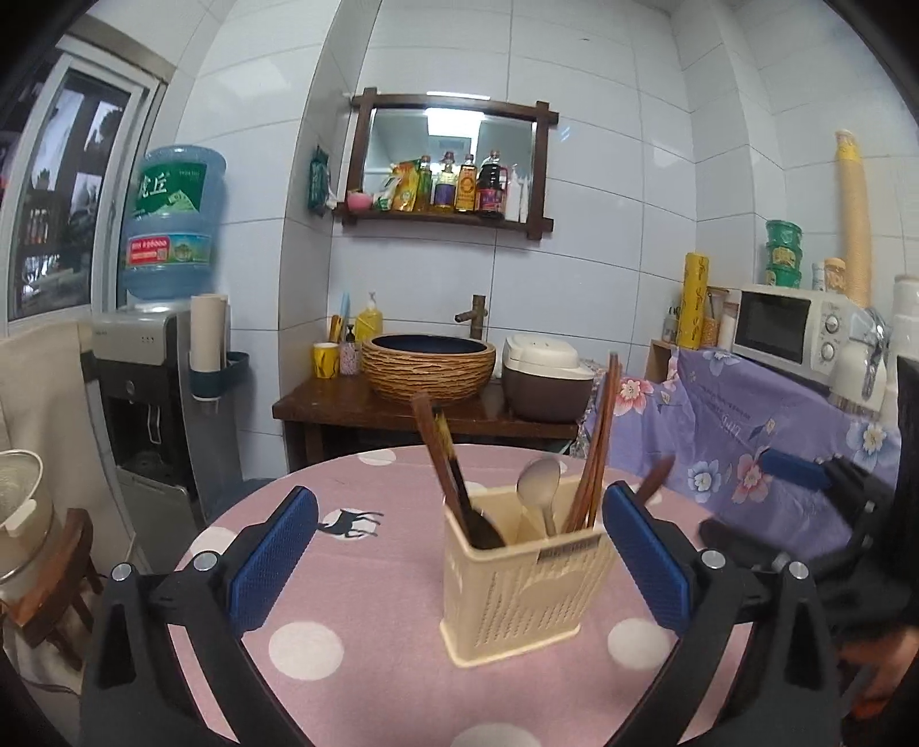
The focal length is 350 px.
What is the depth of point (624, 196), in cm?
114.7
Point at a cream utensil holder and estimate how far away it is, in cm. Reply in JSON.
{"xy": [521, 597], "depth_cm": 22.1}
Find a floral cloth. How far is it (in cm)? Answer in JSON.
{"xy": [719, 408], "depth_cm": 87.3}
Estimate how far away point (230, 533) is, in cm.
35.5
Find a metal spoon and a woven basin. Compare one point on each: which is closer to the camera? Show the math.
Metal spoon: pixel (537, 483), depth ~ 23.0 cm
Woven basin: pixel (451, 369), depth ~ 86.5 cm
Compare the depths: 23.0 < 86.5
Closer to the camera: metal spoon
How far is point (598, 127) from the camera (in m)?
1.060
